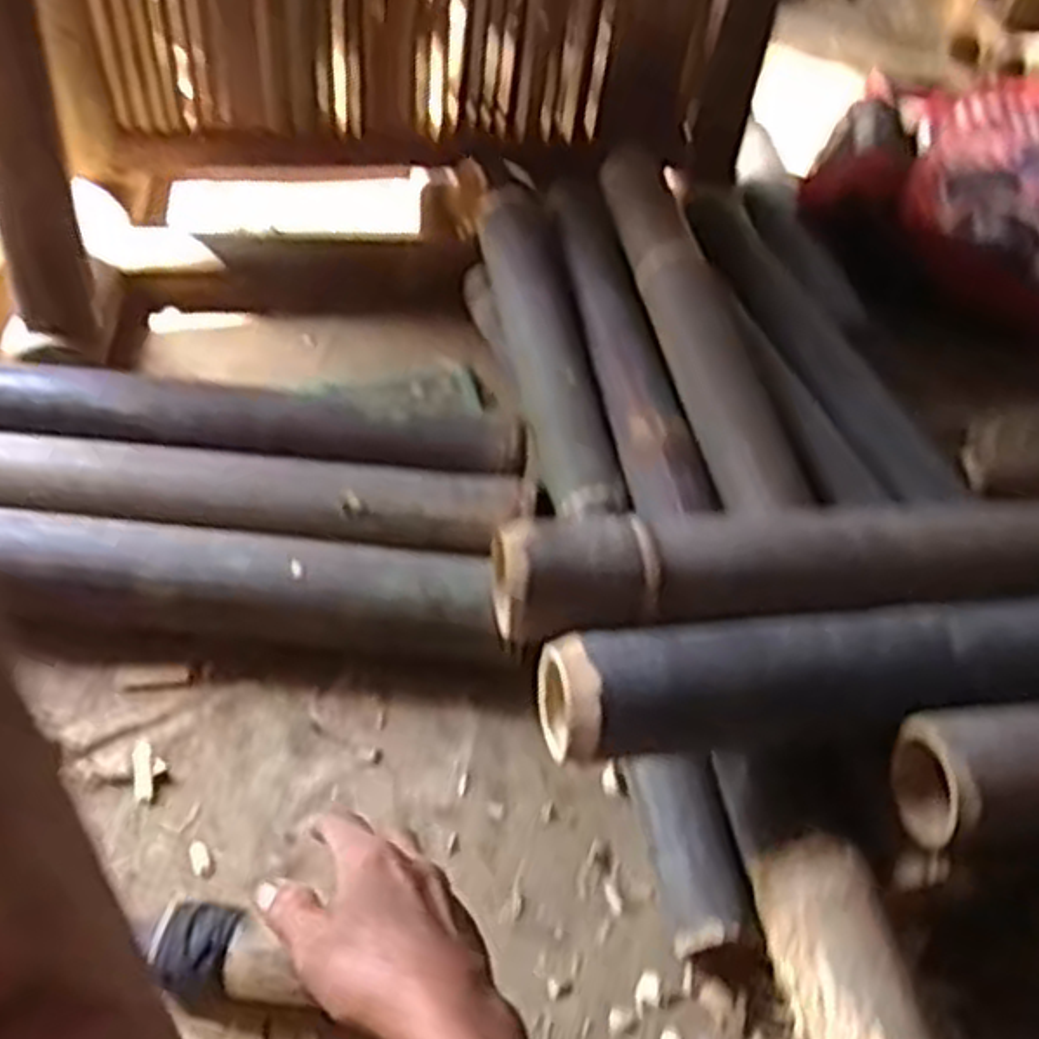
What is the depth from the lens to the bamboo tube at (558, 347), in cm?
99.1
